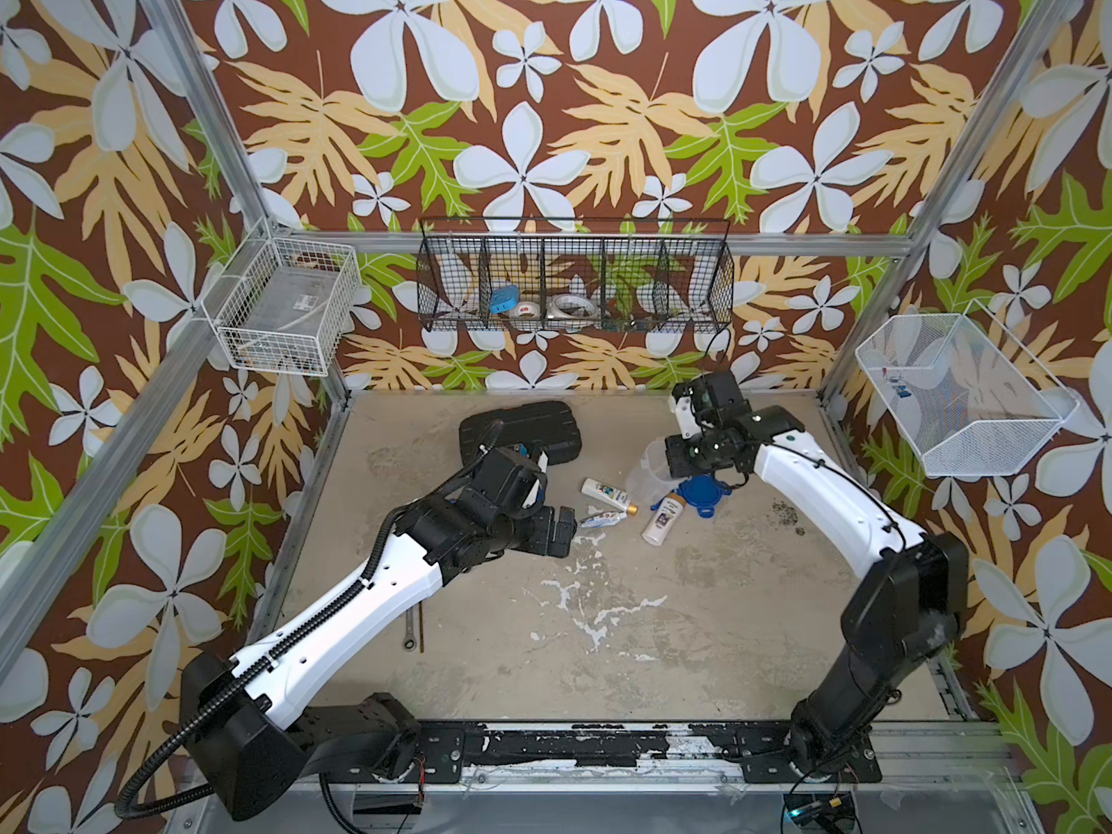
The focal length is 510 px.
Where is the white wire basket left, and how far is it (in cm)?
(286, 305), 87.1 cm
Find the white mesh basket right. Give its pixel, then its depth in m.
(973, 402), 0.824 m
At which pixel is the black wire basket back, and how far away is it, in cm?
(640, 275), 99.0 cm
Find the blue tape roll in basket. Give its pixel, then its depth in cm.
(504, 298), 97.5 cm
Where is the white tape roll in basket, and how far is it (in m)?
(569, 302), 1.003 m
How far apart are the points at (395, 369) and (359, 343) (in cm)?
10.4
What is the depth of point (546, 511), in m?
0.668
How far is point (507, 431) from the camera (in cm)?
109.0
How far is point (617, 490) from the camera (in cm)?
102.7
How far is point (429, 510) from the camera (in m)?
0.531
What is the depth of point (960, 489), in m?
0.851
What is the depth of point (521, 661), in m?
0.846
